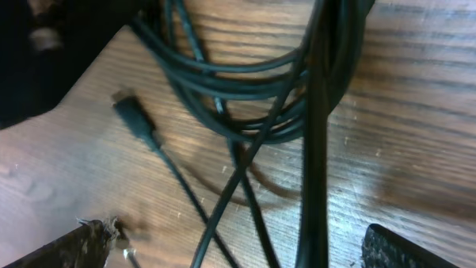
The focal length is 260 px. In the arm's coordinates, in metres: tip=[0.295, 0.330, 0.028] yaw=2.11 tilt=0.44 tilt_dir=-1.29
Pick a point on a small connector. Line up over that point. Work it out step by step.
Small connector: pixel (128, 107)
Spot straight below the gripper: (271, 190)
Gap right in the picture ≈ -0.089 m
Gap up in the picture ≈ 0.035 m
Picture right, in the arm's axes = (cos(yaw), sin(yaw)) = (cos(2.11), sin(2.11)) = (-0.513, 0.858)
Picture up, in the arm's axes = (-sin(yaw), cos(yaw)) = (-0.858, -0.513)
Move = gap right × picture right + gap up × picture up = -0.089 × (-0.513, 0.858) + 0.035 × (-0.858, -0.513) = (0.016, -0.094) m
Target = tip + move = (0.295, 0.330) + (0.016, -0.094) = (0.311, 0.236) m
Distance to move = √(0.016² + (-0.094)²) = 0.095 m
Lined up already (within 0.02 m)? 0.095 ≥ 0.02, so no
